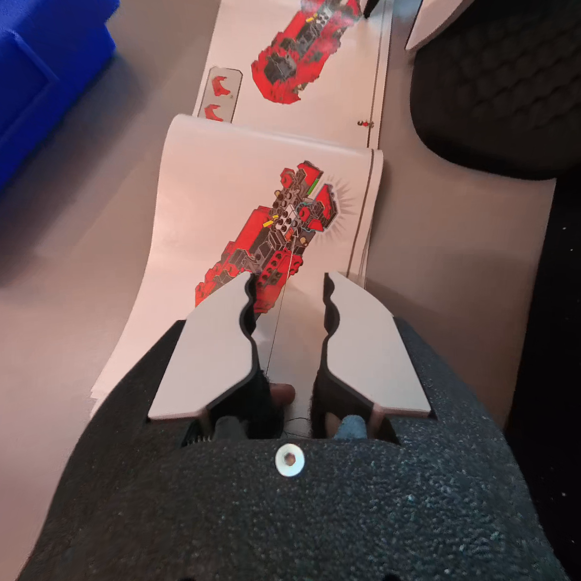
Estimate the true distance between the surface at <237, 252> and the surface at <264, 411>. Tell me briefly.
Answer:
9.2 centimetres
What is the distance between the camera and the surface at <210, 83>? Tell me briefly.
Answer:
About 17.0 centimetres from the camera.
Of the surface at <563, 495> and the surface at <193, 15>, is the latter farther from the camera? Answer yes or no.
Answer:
yes
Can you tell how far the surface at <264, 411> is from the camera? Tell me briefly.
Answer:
13.2 centimetres, roughly.
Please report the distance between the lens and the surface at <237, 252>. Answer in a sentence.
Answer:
The camera is 14.7 centimetres from the surface at <237, 252>.
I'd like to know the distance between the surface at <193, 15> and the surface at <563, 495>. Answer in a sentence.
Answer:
That's roughly 37.7 centimetres.
